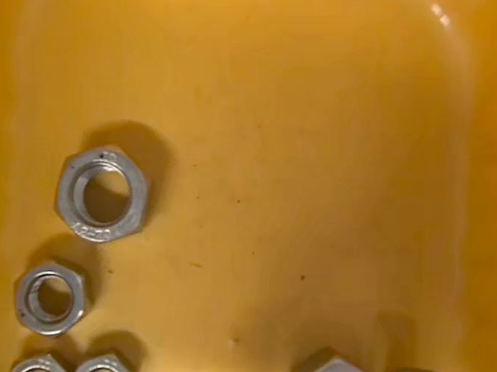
<question>Check whether the small silver hexagonal metal nut @ <103, 161> measures more than 1 centimeter from side to side. Write 1 for yes and 0 for no.</question>
<answer>1</answer>
<question>Please report the distance between the lens and the small silver hexagonal metal nut @ <103, 161>. Use centimetres.</question>
<answer>13.6 centimeters.</answer>
